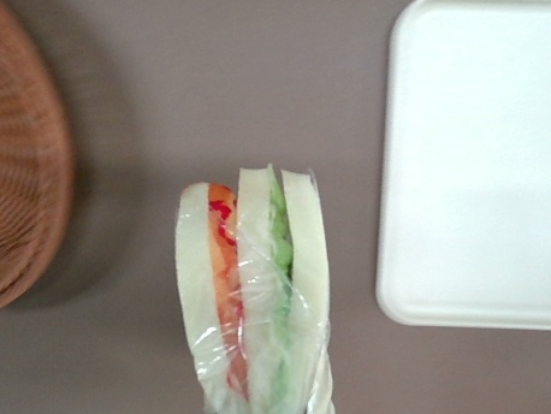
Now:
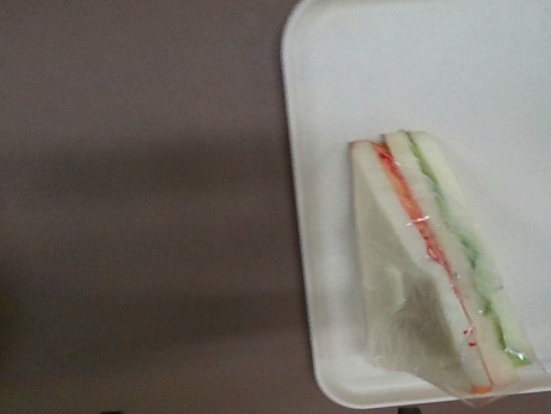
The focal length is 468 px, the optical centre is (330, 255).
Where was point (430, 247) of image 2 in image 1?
moved
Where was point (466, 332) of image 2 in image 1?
moved
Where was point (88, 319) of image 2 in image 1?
hidden
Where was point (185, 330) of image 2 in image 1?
hidden
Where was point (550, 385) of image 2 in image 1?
out of view
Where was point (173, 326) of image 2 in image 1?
hidden
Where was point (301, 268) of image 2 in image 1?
[378, 205]
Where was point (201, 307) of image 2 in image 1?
hidden
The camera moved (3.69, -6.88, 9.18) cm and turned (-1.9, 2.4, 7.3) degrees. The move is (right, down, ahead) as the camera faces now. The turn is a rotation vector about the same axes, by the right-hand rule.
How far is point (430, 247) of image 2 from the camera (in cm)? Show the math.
In image 1: it moved, so can't triangulate
Depth ≈ 27.9 cm
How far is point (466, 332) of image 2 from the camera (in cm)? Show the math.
In image 1: it moved, so can't triangulate
Depth ≈ 24.3 cm
